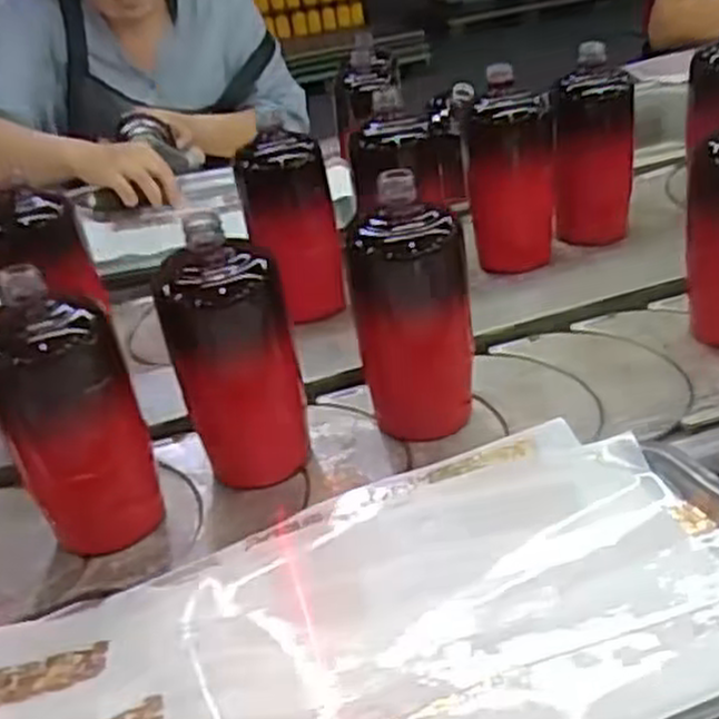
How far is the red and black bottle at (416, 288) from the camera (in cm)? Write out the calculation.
Endpoints: (398, 168), (423, 441)
True size ≈ 19.4 cm
Size in pixels = √((423 − 398)² + (441 − 168)²) = 274 px
Focal length ≈ 860 px
Depth = focal length × true size / size in pixels = 860 × 19.4 / 274 = 60.9 cm
